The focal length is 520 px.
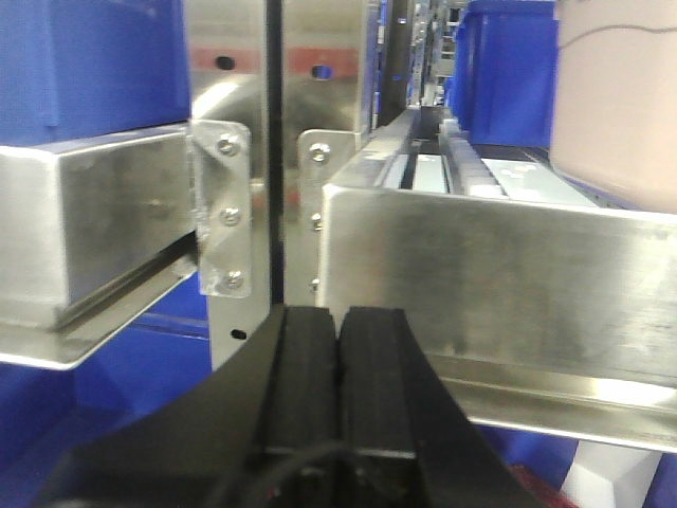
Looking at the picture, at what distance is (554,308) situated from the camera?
200mm

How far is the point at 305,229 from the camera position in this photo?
34.4 cm

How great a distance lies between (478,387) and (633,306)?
0.070 metres

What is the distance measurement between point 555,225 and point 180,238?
0.811 feet

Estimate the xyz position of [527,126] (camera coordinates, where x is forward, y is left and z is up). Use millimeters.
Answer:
(630, -240, 125)

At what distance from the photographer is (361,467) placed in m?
0.070

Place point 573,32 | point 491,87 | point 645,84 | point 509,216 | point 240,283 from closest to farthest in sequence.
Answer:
point 509,216 < point 645,84 < point 573,32 < point 240,283 < point 491,87

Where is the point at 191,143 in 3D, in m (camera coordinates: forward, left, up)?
(0.331, 0.085, 0.055)

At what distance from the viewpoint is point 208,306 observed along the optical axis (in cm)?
37.2

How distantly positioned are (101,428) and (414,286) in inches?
32.71

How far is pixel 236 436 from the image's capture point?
0.065 meters

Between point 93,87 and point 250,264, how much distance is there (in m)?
0.164

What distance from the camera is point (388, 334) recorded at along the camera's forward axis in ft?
0.333

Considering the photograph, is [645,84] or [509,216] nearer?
[509,216]

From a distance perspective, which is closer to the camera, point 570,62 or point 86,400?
point 570,62

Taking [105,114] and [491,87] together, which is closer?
[105,114]

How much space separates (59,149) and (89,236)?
4.2 centimetres

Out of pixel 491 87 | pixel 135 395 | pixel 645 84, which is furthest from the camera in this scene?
pixel 135 395

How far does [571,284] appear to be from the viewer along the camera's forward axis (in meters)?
0.197

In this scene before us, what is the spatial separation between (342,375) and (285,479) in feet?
0.077

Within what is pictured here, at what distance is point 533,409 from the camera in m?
0.225

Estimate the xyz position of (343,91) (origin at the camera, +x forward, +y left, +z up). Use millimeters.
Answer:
(305, -10, 81)

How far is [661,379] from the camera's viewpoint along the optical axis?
205mm
